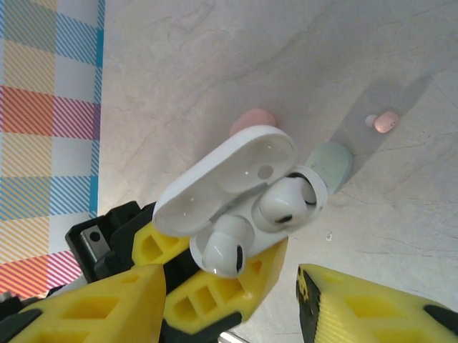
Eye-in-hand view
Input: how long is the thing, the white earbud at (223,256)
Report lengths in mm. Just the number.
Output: 23
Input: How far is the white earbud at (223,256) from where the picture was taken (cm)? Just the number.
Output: 10.1
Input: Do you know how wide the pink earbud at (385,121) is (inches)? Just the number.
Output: 0.7
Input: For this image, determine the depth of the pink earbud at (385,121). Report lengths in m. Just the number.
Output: 0.259
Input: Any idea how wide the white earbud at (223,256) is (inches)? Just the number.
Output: 0.5
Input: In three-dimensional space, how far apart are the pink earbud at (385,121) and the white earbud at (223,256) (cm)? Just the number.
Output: 23.1
